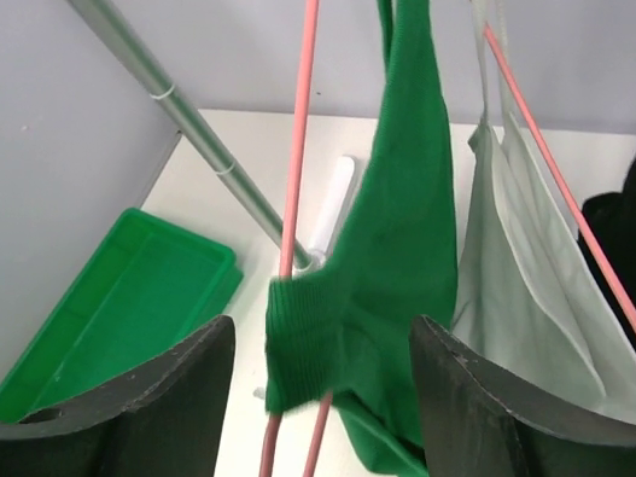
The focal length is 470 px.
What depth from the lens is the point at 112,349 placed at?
718mm

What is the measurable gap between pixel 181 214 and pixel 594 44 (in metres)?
0.638

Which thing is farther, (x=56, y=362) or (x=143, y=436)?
(x=56, y=362)

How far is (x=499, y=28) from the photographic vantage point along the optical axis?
30.6 centimetres

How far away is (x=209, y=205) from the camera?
0.799m

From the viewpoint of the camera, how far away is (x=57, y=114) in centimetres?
77.4

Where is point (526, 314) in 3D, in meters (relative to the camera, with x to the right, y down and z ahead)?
(0.162, 0.059, 0.359)

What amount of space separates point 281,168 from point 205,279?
217mm

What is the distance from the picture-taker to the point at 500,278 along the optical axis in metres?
0.381

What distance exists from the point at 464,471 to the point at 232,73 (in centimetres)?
80.9

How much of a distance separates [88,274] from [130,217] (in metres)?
0.109

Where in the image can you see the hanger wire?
[298,147]

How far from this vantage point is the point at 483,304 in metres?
0.421

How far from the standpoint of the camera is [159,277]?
75.6cm

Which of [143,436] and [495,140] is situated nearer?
[143,436]

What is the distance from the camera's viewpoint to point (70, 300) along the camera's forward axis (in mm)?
726

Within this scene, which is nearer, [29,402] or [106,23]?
[106,23]

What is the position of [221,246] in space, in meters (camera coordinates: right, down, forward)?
(-0.133, 0.012, 0.661)
